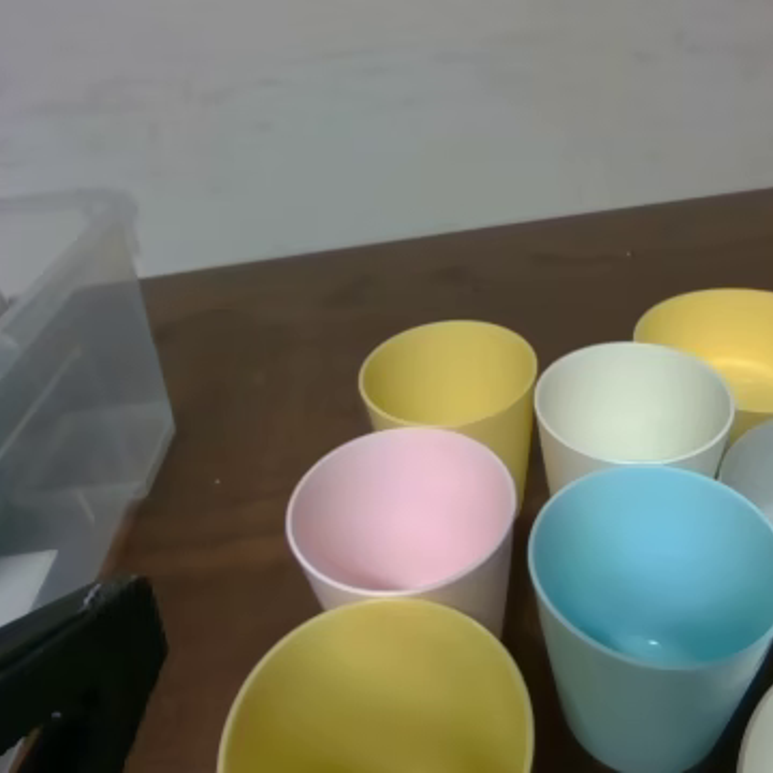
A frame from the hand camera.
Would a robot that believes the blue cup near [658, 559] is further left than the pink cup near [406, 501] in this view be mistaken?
yes
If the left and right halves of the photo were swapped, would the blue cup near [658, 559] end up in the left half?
yes
